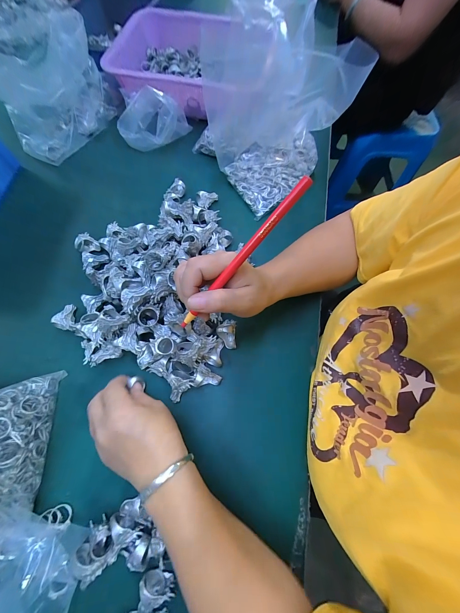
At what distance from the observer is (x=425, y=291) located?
7.05 inches

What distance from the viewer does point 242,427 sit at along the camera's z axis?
11.72 inches

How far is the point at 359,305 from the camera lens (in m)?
0.241

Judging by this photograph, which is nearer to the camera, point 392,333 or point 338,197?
point 392,333

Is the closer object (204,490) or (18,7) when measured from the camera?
(204,490)

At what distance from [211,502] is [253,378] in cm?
14.3

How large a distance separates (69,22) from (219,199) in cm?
42.1

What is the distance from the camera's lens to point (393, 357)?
0.196 meters

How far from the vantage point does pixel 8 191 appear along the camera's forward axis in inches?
16.66

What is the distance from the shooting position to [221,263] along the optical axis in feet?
0.687

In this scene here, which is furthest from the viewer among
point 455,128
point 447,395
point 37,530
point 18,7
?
point 455,128

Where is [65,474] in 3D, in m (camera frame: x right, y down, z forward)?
(-0.197, 0.201, 0.279)

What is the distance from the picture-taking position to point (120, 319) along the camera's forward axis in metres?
0.292

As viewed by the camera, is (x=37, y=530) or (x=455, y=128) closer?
(x=37, y=530)

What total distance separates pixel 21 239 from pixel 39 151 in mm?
179

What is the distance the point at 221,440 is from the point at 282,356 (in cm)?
13.4

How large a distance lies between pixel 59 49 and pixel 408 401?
2.365 feet

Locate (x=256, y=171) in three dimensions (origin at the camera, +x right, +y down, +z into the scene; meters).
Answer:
(0.045, -0.231, 0.397)

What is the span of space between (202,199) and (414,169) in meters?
0.959

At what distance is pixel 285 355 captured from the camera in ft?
1.084

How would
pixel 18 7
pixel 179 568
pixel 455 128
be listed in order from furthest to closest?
pixel 455 128
pixel 18 7
pixel 179 568

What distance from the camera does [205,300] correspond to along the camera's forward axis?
20.7 cm

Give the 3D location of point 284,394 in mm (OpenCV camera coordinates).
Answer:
(74, 120, 317)
